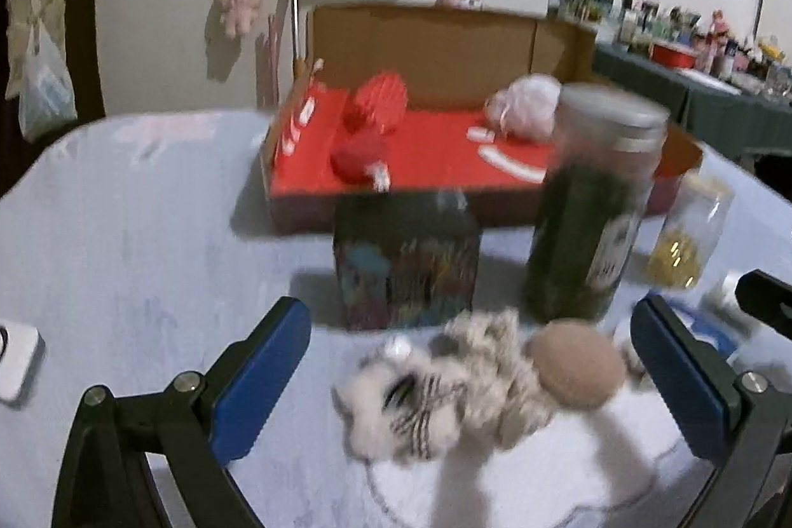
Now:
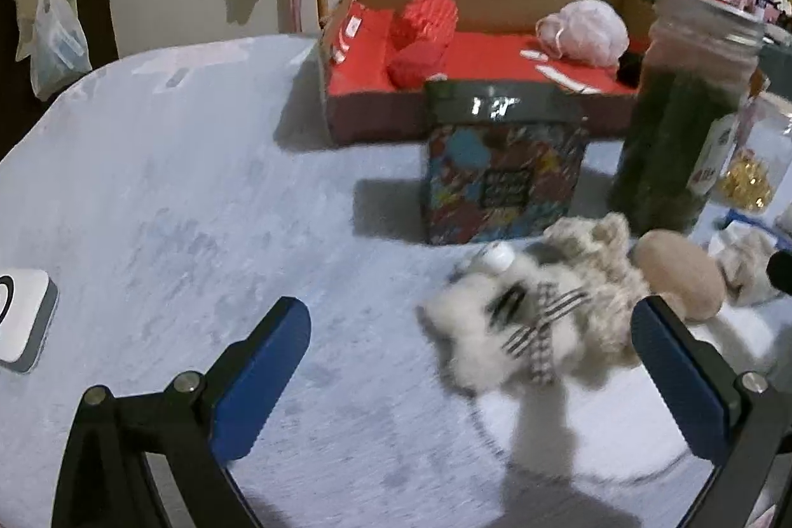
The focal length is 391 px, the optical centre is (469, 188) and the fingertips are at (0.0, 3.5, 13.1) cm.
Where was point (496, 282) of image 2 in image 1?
[394, 372]
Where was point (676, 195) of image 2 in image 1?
[577, 290]
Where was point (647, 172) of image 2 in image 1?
[552, 267]
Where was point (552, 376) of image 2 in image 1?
[429, 453]
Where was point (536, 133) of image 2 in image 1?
[427, 246]
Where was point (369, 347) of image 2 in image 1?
[291, 415]
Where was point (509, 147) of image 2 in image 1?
[404, 258]
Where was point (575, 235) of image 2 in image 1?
[467, 330]
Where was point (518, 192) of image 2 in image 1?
[420, 292]
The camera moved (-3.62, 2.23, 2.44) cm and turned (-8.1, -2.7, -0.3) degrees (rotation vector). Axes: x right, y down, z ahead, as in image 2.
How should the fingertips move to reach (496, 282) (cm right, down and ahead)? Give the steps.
In image 1: (394, 372)
Lens distortion: too large to triangulate
Depth ≈ 14.3 cm
Right of the camera ≈ 1.0 cm
Down from the camera ≈ 3.6 cm
Offset = (right, down, depth) − fingertips = (1.0, 3.6, 14.3) − (0.0, 3.5, 13.1) = (1.0, 0.1, 1.2) cm
Is that point where the fingertips would close? maybe
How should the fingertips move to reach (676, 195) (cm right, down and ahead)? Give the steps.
In image 1: (577, 290)
Lens distortion: too large to triangulate
Depth ≈ 17.4 cm
Right of the camera ≈ 10.3 cm
Down from the camera ≈ 0.4 cm
Offset = (right, down, depth) − fingertips = (10.3, 0.4, 17.4) − (0.0, 3.5, 13.1) = (10.3, -3.1, 4.3) cm
Is that point where the fingertips would close? no
